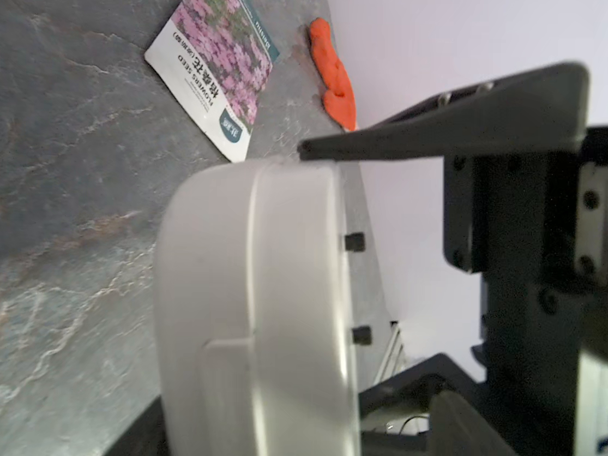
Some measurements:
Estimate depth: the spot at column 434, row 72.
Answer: About 63.6 centimeters from the camera.
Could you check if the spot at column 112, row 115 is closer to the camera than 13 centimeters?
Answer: No
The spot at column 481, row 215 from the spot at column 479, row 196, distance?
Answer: Roughly 0.7 centimeters in a straight line.
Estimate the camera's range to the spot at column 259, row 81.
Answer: Its depth is about 35.8 centimeters.
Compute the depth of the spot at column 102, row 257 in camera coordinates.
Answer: Depth: 19.5 centimeters.
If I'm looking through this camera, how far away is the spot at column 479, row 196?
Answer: 13.8 centimeters, roughly.
